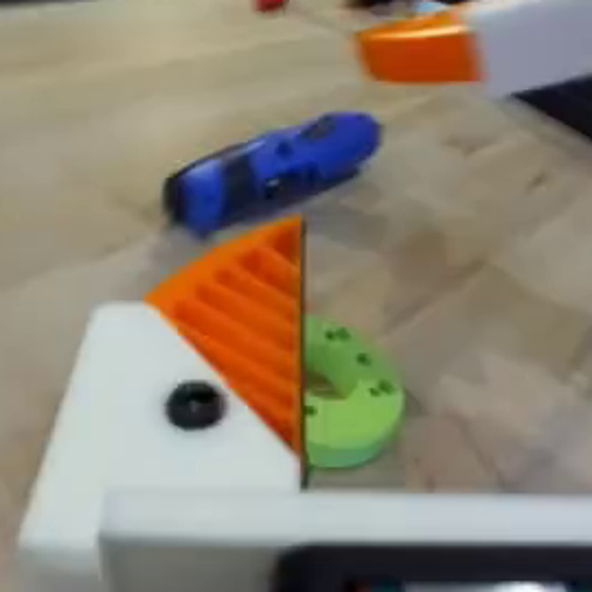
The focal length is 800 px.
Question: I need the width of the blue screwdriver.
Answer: about 2.0 inches

